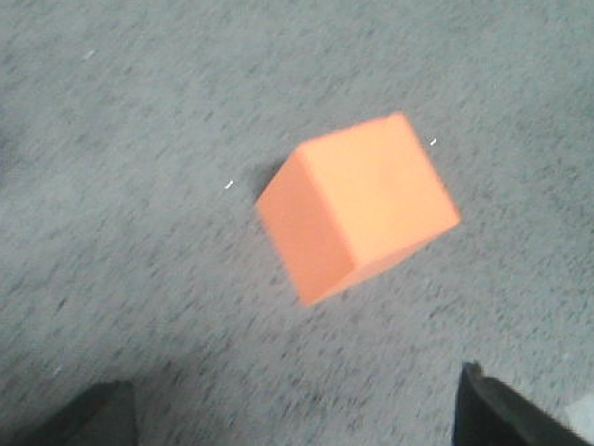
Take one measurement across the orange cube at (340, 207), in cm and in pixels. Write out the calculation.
Actual size ~ 8.5 cm
Edges: (272, 242), (429, 163)
Size in the image = sqrt((429 - 272)**2 + (242 - 163)**2) = 176 px
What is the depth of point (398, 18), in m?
0.42
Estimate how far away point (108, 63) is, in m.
0.34
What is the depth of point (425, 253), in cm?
36.9
